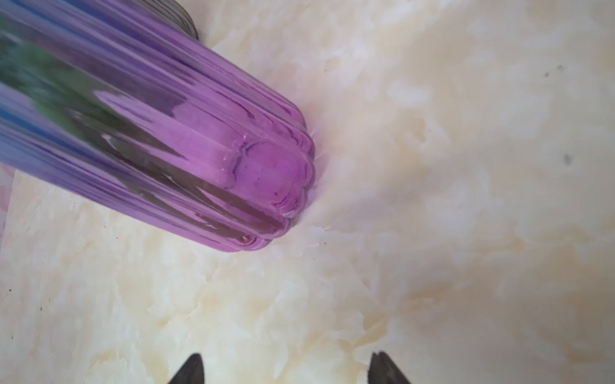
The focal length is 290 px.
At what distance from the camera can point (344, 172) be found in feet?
0.606

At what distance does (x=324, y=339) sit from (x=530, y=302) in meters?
0.100

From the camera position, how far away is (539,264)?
0.129 m

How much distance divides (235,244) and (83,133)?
0.096 m

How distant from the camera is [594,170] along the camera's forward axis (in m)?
0.129

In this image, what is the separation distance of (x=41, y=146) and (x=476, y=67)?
210mm

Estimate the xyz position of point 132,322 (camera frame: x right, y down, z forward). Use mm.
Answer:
(-166, 116, 253)

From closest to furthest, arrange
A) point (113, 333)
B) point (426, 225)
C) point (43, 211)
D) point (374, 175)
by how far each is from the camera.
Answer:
point (426, 225)
point (374, 175)
point (113, 333)
point (43, 211)

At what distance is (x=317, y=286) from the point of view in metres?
0.175

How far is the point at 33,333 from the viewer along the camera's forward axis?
1.158ft

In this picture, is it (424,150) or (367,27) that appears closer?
(424,150)

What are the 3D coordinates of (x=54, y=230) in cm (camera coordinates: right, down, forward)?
(-37.2, 5.4, 39.0)

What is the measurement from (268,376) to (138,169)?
14.0cm

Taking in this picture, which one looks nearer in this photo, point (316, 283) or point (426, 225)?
point (426, 225)

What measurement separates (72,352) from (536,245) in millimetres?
424

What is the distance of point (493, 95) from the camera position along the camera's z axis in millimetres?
155

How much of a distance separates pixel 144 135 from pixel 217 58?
0.179ft

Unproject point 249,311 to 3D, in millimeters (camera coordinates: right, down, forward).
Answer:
(-41, 79, 194)

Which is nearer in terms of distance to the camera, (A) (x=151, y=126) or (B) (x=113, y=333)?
(A) (x=151, y=126)

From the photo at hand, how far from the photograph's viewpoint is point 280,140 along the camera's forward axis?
165 millimetres

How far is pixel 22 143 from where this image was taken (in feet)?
0.354

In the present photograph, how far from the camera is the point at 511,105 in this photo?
0.150 meters

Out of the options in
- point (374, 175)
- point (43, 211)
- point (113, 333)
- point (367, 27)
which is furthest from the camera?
point (43, 211)
